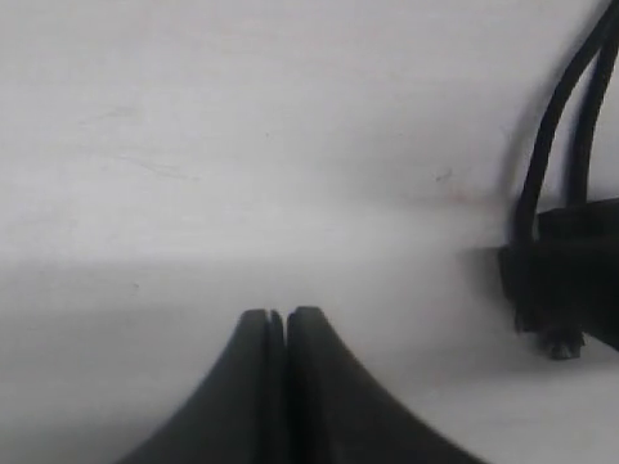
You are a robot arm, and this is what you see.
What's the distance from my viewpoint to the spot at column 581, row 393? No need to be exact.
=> 29 cm
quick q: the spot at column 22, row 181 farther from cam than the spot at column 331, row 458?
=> yes
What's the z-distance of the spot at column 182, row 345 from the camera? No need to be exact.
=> 24 cm
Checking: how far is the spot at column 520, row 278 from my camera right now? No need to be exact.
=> 27 cm
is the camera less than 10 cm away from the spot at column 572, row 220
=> no
